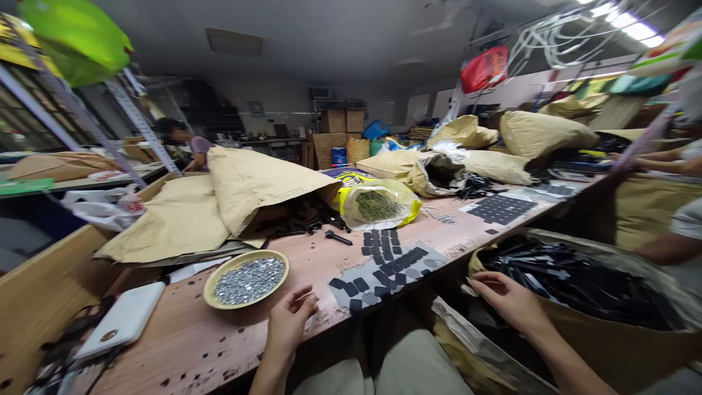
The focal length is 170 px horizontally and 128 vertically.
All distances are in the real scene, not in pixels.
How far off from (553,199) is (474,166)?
39.9 centimetres

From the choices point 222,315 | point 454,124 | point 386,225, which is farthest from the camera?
point 454,124

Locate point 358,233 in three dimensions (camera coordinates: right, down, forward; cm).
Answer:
(5.5, 17.7, 60.3)

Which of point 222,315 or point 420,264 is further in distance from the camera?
point 420,264

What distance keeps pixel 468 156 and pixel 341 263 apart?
117.5 centimetres

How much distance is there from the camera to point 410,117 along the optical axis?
4.799 metres

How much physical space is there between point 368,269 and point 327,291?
0.403 ft

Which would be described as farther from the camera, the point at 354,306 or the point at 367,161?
the point at 367,161

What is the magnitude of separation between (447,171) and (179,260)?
1327mm

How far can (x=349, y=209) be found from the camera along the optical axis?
617 mm

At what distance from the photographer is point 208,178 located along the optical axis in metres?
0.842

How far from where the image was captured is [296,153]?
12.693 ft

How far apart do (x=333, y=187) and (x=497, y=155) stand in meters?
1.146

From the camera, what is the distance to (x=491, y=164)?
1050 mm

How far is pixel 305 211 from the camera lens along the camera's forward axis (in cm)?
73.6

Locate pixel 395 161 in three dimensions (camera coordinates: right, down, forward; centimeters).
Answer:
(28.7, -24.5, 93.2)

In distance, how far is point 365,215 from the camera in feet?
2.307

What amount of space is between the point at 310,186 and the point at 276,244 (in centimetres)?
28.2

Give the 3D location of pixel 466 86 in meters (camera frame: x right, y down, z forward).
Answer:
(0.960, -1.132, 1.339)

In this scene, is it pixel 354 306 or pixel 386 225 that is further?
pixel 386 225

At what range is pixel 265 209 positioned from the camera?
28.82 inches

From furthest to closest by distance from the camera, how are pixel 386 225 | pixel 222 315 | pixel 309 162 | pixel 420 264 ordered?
pixel 309 162, pixel 386 225, pixel 420 264, pixel 222 315

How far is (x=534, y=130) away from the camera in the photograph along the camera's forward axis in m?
1.070
